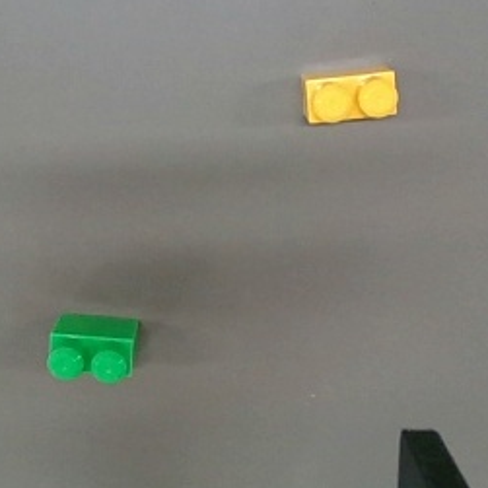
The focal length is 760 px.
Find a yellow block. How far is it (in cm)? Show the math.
Pixel: (362, 94)
Edges: (305, 101), (397, 91)
Size in pixels = sqrt((397 - 305)^2 + (101 - 91)^2) = 93 px
Real size: about 6.4 cm
Distance from the camera = focal length * real size / size in pixels = 760 * 6.4 / 93 = 52.3 cm
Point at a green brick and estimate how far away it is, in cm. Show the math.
Pixel: (86, 345)
Edges: (49, 344), (134, 351)
Size in pixels = sqrt((134 - 49)^2 + (351 - 344)^2) = 85 px
Real size: about 6.4 cm
Distance from the camera = focal length * real size / size in pixels = 760 * 6.4 / 85 = 57.2 cm
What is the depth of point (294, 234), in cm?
58.6
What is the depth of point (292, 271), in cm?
59.4
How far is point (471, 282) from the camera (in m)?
0.597
